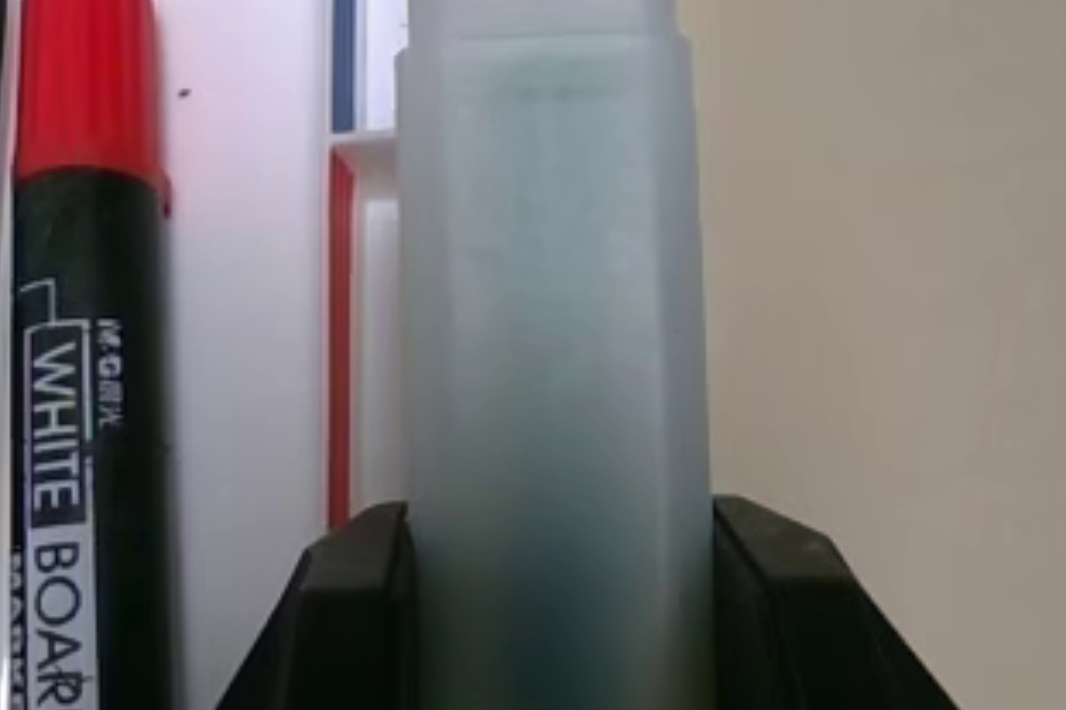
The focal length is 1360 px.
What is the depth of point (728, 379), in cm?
15.6
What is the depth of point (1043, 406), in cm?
15.1
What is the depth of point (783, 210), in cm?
15.9
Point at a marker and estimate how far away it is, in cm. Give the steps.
Pixel: (90, 348)
Edges: (18, 475), (166, 475)
Span in pixels = 166 - 18 = 148 px
Real span ~ 1.6 cm
Depth = focal length * real span / span in pixels = 1360 * 1.6 / 148 = 14.7 cm
